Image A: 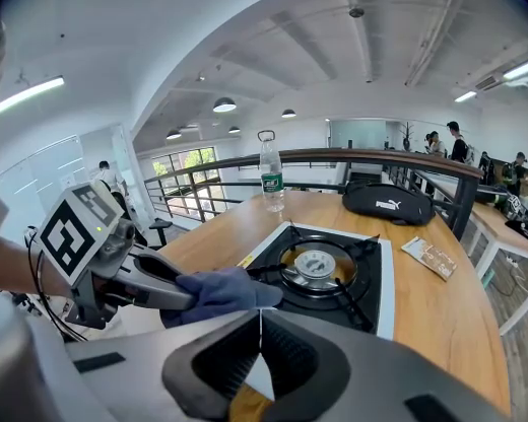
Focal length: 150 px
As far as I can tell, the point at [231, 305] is 166 millimeters from the camera.
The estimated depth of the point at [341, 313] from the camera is 148 millimeters.
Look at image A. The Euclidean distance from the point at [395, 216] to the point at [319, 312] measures 508 millimeters.
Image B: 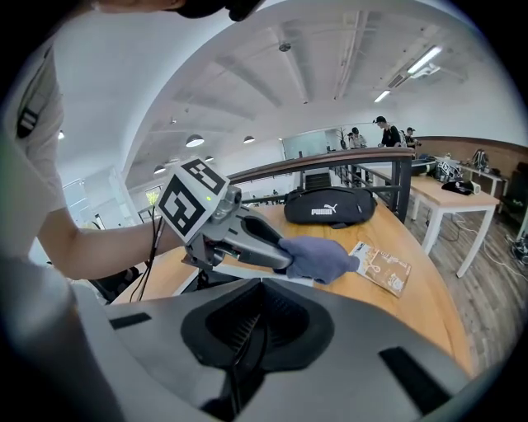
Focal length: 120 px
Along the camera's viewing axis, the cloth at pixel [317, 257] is 153 millimeters out.
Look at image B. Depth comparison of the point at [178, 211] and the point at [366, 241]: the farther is the point at [366, 241].
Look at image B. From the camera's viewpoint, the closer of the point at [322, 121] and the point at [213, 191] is the point at [213, 191].
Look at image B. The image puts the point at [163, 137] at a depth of 3092 millimeters.
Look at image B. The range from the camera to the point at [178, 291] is 211 millimeters.
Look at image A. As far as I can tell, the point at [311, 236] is 318 millimeters from the camera.
